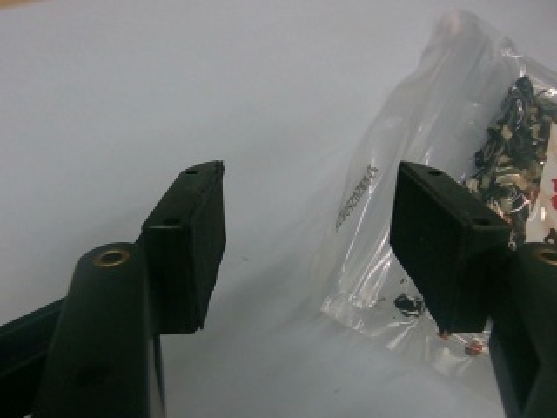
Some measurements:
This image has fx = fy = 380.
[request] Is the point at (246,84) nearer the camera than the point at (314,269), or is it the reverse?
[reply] The point at (314,269).
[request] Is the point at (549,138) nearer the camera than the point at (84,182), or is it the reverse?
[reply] The point at (84,182).
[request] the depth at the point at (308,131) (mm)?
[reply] 172mm.
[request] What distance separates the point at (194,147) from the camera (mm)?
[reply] 159mm.
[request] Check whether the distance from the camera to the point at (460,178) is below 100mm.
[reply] No.
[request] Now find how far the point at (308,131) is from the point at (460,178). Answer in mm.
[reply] 68mm.
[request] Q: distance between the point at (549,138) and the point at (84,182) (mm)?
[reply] 204mm.
